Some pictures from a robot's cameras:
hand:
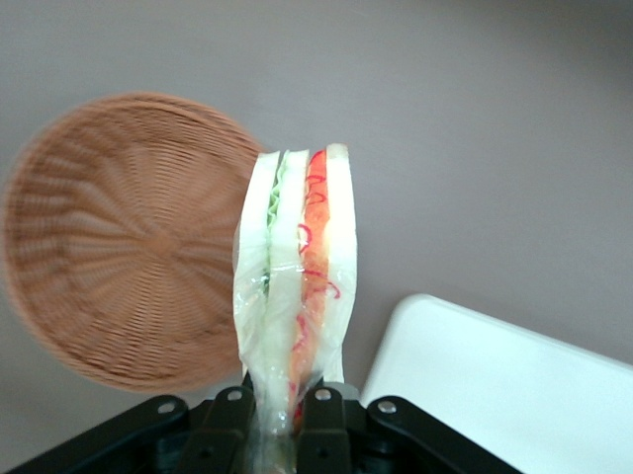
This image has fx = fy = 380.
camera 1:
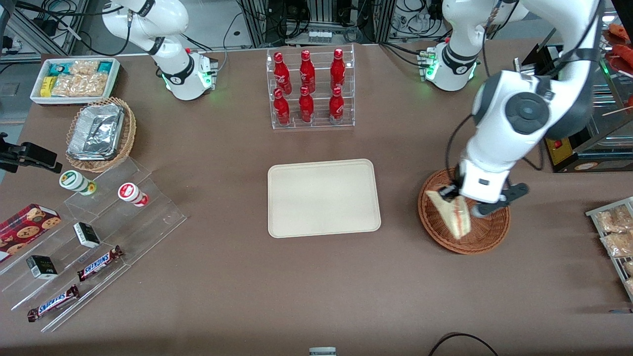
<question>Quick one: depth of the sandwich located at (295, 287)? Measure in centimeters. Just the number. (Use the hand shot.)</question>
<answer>14.3</answer>
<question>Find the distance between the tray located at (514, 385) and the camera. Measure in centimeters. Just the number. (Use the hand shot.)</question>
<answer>44.8</answer>
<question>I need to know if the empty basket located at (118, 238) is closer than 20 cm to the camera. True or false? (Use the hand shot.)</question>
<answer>False</answer>
